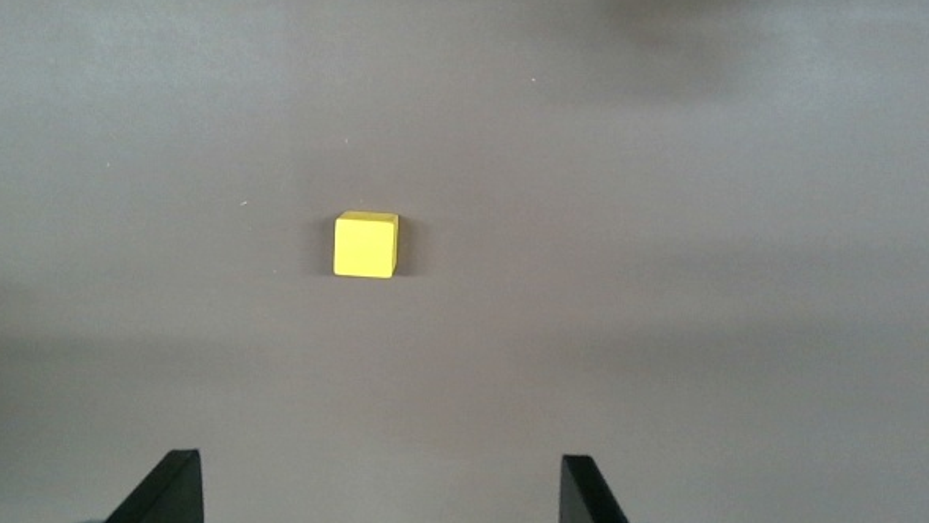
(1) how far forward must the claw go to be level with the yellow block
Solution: ~35.8 centimetres
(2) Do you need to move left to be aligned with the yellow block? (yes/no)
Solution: yes
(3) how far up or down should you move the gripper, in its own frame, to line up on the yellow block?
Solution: up 3.1 centimetres
